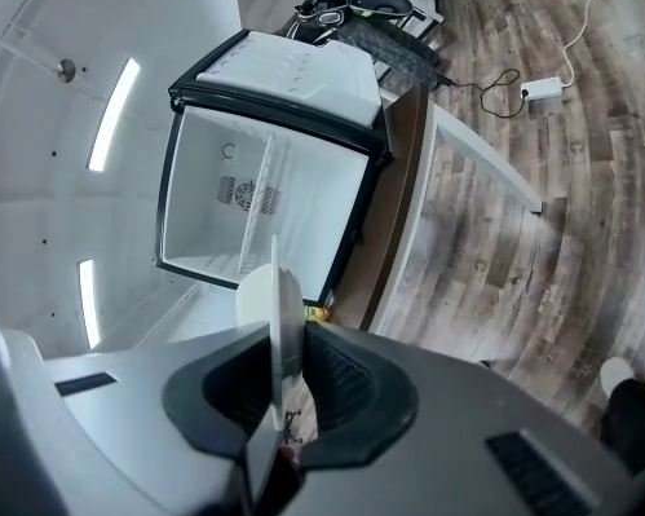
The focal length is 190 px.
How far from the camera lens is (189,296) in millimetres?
4539

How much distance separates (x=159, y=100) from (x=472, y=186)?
4.180 m

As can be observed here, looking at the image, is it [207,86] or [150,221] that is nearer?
[207,86]

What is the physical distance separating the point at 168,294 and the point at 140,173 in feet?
9.814

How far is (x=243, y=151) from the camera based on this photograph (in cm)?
51.2

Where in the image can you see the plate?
(275, 313)

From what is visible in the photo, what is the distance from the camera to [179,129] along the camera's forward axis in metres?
0.293

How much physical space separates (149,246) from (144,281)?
100.9 cm

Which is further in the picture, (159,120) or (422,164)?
(159,120)

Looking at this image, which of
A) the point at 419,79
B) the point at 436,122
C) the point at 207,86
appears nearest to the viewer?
the point at 207,86

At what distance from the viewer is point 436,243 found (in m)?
1.162

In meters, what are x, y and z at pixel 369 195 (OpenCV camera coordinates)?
(0.113, -0.145, 0.445)

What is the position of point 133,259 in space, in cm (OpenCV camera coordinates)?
(-408.7, 17.3, 317.1)

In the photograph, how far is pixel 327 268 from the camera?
0.499 meters

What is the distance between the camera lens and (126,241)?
281.2cm

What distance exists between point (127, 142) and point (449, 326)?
4192 mm

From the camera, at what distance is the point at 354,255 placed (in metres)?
0.483

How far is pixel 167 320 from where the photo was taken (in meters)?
3.834
